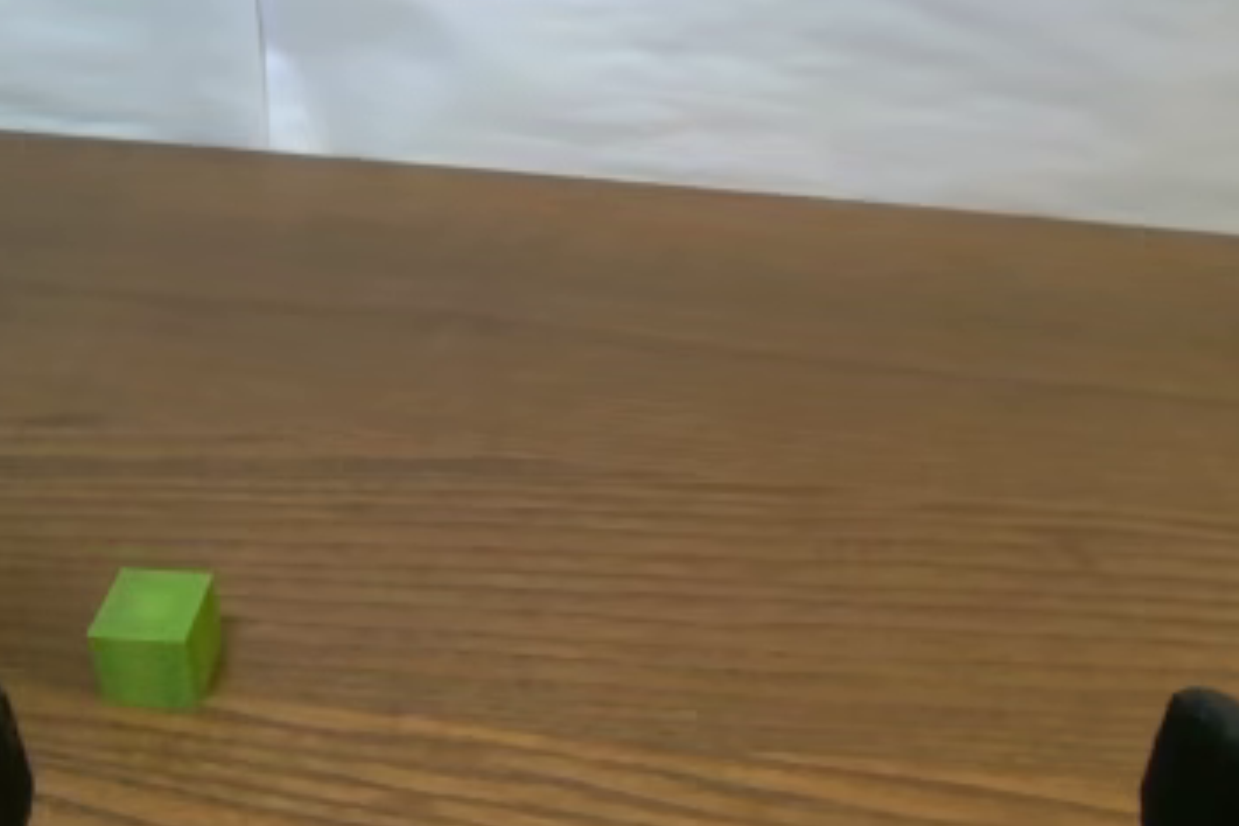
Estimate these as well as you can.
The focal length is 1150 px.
Input: What's the distance from my viewpoint to the green cube? Roughly is fine.
Output: About 306 millimeters.
Input: I'm about to grab the green cube. How wide is it? Roughly is fine.
Output: About 33 millimeters.
